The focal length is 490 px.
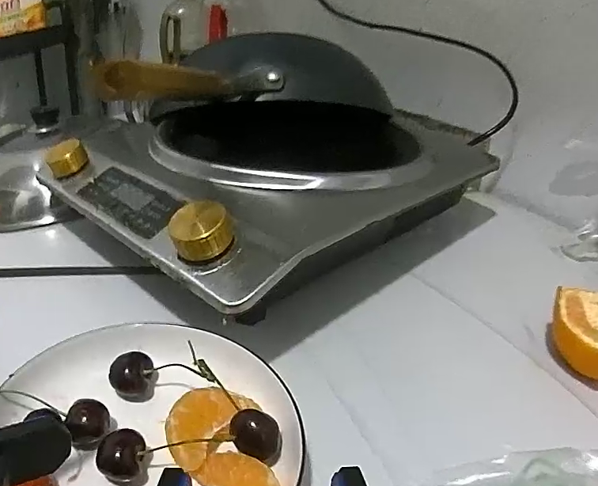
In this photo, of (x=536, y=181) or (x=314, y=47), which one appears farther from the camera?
(x=536, y=181)

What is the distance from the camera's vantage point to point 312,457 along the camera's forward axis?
257 millimetres

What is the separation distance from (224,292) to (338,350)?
0.339 ft

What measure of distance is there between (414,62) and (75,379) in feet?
1.93

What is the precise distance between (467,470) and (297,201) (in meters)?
0.22

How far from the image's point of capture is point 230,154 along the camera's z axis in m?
0.41

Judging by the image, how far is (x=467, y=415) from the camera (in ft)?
0.96

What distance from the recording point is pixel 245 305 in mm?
278

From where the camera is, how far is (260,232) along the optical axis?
0.32m

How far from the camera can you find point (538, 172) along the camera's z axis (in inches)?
23.31

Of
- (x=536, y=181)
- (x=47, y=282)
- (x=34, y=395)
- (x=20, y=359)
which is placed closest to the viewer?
(x=34, y=395)

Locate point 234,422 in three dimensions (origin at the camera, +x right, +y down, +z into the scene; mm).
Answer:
(-33, 91, 235)

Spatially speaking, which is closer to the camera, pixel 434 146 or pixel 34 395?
pixel 34 395

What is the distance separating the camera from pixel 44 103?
3.575 ft

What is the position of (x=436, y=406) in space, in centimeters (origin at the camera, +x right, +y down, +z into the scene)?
(9.2, 10.4, 29.9)

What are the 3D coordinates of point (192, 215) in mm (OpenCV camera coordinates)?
(-66, -18, 304)

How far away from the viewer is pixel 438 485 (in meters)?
0.22

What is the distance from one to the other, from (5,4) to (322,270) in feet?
3.03

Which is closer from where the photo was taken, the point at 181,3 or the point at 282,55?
the point at 282,55

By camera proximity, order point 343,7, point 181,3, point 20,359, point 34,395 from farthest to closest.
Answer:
point 181,3, point 343,7, point 20,359, point 34,395

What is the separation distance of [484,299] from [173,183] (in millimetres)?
284

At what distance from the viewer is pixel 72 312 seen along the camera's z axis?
360 millimetres

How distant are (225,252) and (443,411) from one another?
6.88 inches
